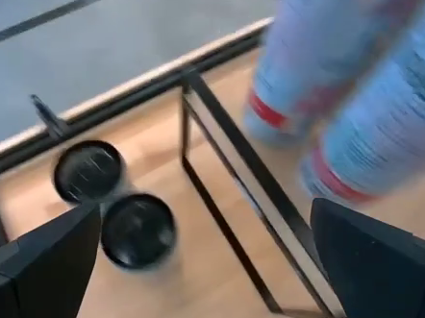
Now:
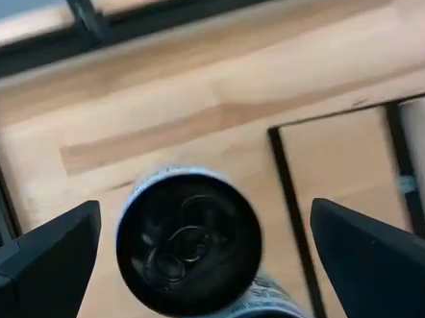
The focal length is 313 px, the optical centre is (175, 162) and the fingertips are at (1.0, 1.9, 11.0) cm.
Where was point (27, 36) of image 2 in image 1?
[20, 142]
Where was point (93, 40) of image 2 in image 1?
[58, 137]
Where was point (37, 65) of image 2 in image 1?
[26, 159]
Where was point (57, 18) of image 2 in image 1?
[37, 129]
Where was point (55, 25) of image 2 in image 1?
[36, 132]
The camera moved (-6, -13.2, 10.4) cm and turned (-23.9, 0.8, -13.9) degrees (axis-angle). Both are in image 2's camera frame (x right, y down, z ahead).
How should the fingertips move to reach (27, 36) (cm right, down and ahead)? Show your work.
Same point in image 1: (20, 142)
Lens distortion: small
Without the rotation = (20, 142) rotated by (23.9, -0.8, 13.9) degrees = (18, -47)
Parallax in y = -47 − 36 = -83 px
Pixels from centre = -47 − 162 = -209 px
Depth = (focal length × move down − pixels from centre × move ahead) / parallax = (313 × (-13.2) − (-209) × 10.4) / (-83) = (-4131.6 − (-2173.6)) / (-83) = -1958 / (-83) = 23.6 cm
Right of the camera ≈ -11.3 cm
Down from the camera ≈ -9.6 cm
From the fingertips = (right, down, depth) − fingertips = (-11.3, -9.6, 23.6) − (1.0, 1.9, 11.0) = (-12.3, -11.5, 12.6) cm
Between the fingers? no
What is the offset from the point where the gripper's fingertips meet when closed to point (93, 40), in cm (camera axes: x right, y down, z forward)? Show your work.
Same point in image 1: (58, 137)
Lens distortion: small
Without the rotation = (58, 137) rotated by (23.9, -0.8, 13.9) degrees = (63, -42)
Parallax in y = -42 − 40 = -82 px
Pixels from centre = -42 − 162 = -204 px
Depth = (focal length × move down − pixels from centre × move ahead) / parallax = (313 × (-13.2) − (-204) × 10.4) / (-82) = (-4131.6 − (-2121.6)) / (-82) = -2010 / (-82) = 24.5 cm
Right of the camera = (x − centre x) × depth / focal length = (93 − 175) × 24.5 / 313 = -6.4 cm
Down from the camera = (y − centre y) × depth / focal length = (40 − 162) × 24.5 / 313 = -9.5 cm
From the fingertips = (right, down, depth) − fingertips = (-6.4, -9.5, 24.5) − (1.0, 1.9, 11.0) = (-7.4, -11.4, 13.5) cm
Between the fingers? no
